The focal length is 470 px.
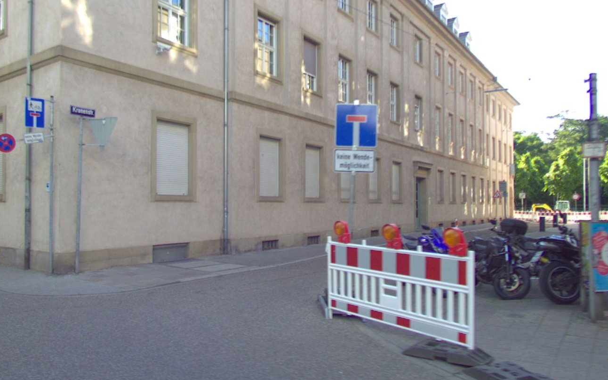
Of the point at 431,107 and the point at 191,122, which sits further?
the point at 431,107

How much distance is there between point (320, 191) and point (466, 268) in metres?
14.2

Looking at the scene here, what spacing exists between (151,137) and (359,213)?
12192 millimetres

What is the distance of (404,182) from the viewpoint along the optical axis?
27058 millimetres

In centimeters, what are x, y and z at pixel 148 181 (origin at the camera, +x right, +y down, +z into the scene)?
(-409, -21, 1203)

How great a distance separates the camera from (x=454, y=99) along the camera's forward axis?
1422 inches

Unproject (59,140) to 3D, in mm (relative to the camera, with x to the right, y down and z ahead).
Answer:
(-5440, -1078, 9939)

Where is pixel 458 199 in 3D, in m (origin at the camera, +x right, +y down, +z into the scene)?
(11.28, 0.70, 36.05)

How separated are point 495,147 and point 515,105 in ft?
34.1

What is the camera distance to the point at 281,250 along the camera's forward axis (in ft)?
54.7

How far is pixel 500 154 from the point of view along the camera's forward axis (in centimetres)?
5077

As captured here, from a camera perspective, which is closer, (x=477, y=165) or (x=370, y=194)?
(x=370, y=194)

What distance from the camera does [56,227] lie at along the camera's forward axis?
988 centimetres

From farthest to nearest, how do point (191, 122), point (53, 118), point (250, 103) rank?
1. point (250, 103)
2. point (191, 122)
3. point (53, 118)

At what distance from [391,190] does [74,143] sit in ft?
58.9

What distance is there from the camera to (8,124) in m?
11.2

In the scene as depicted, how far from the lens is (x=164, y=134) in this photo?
12.8 meters

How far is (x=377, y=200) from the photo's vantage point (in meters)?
24.2

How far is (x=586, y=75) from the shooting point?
21.8ft

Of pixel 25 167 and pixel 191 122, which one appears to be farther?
pixel 191 122

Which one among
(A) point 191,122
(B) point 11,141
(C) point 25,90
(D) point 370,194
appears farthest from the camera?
(D) point 370,194

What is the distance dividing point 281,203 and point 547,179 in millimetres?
71680

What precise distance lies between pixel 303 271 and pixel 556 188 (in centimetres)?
7511
